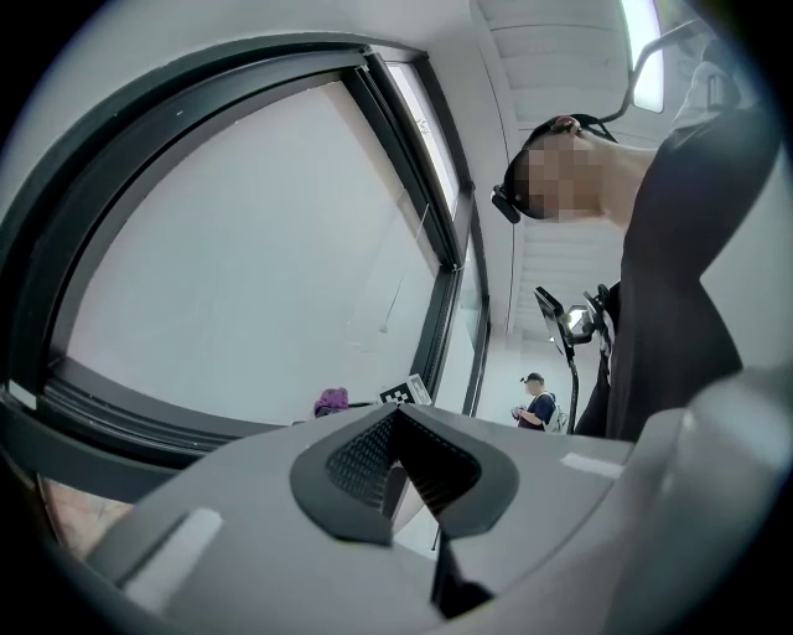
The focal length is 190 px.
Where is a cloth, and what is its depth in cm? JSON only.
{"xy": [330, 402], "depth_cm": 36.3}
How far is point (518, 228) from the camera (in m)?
1.546
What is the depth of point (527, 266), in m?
2.126
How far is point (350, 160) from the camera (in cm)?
36.5
